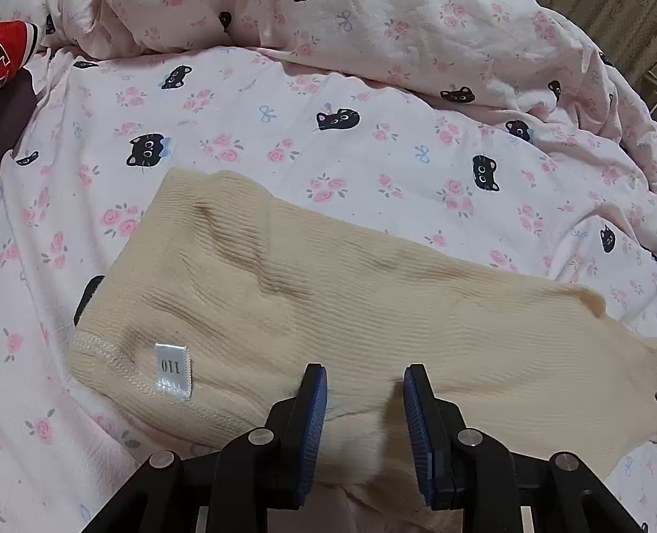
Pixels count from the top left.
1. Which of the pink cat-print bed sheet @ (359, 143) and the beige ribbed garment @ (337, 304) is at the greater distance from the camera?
The pink cat-print bed sheet.
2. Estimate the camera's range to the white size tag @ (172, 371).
10.3 centimetres.
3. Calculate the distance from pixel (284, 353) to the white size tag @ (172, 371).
4.4 centimetres.
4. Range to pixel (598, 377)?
15.2 centimetres.
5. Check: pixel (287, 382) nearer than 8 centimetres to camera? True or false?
False.
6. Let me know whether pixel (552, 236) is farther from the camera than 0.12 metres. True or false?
True.
